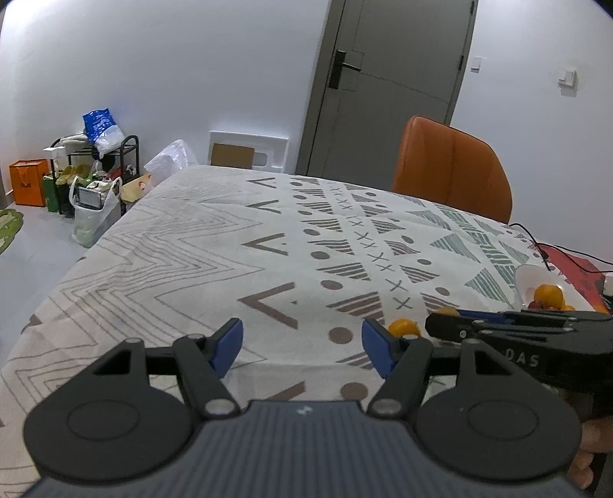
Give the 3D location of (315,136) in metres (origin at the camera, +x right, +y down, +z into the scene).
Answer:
(0.064, -0.684, 1.541)

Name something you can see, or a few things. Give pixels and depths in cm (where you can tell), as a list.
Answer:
- small orange (402, 327): 20.0 cm
- black cable (566, 256)
- rack (129, 149): 134.8 cm
- orange chair (452, 172): 75.0 cm

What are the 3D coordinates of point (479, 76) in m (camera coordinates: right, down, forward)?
(1.007, -1.034, 1.165)

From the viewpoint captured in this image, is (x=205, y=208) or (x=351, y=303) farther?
(x=205, y=208)

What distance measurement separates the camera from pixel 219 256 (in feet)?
0.810

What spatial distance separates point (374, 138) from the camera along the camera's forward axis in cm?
156.1

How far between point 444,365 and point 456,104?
189.6cm

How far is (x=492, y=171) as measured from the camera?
73.4cm

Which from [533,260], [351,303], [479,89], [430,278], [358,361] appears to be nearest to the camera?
[358,361]

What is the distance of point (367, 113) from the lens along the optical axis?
1.472m

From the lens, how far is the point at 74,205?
1160mm

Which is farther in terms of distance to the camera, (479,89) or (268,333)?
(479,89)

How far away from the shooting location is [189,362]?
77mm

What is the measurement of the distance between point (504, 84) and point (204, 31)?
1618 millimetres

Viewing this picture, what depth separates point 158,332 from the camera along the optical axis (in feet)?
0.546

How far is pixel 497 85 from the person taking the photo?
1036mm

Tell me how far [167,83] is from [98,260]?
1.572 meters
